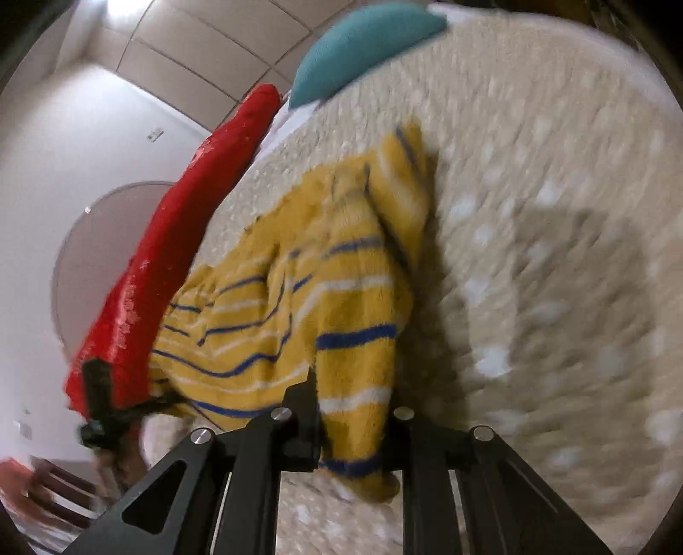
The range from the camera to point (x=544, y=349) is 3.7 inches.
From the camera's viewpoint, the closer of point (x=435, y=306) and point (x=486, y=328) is point (x=486, y=328).
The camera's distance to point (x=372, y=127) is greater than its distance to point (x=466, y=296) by 6.4 inches.
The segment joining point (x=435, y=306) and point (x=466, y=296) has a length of 0.8 inches.
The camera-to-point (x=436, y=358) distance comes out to 5.3 inches.
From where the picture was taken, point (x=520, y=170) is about 5.3 inches away.
